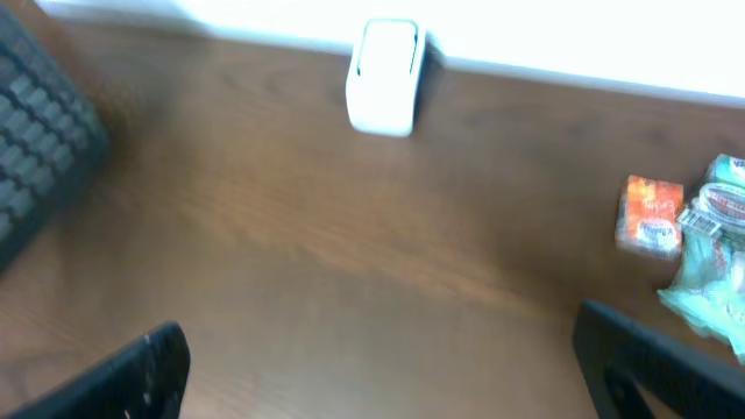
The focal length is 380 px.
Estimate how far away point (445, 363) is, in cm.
37.8
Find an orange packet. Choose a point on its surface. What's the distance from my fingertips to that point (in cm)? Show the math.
Where the fingertips would meet: pixel (368, 346), depth ≈ 9.5 cm
Orange packet: pixel (647, 231), depth ≈ 38.9 cm
Ahead = object depth - fingertip depth = 38.9 - 9.5 = 29.4 cm
Right of the fingertips ≈ 29.0 cm
Down from the fingertips ≈ -1.1 cm
Distance = √(ahead² + right² + down²) = √(29.4² + 29.0² + (-1.1)²) = 41.3 cm
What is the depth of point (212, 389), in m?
0.391
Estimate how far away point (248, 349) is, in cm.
40.6
